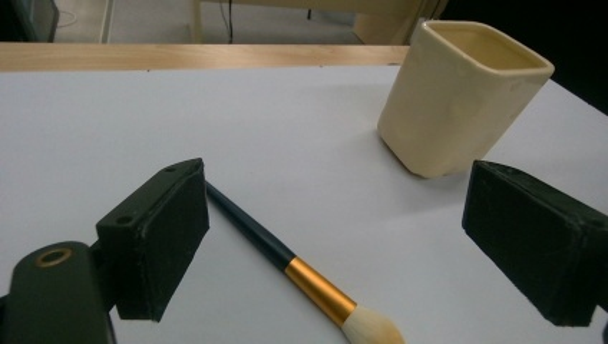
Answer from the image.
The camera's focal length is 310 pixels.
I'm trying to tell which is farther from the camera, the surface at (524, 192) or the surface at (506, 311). surface at (506, 311)
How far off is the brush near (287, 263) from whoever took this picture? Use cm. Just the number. 19.3
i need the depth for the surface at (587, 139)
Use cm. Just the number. 38.3
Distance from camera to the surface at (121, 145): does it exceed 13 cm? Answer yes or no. Yes.
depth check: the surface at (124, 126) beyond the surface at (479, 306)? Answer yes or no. Yes.
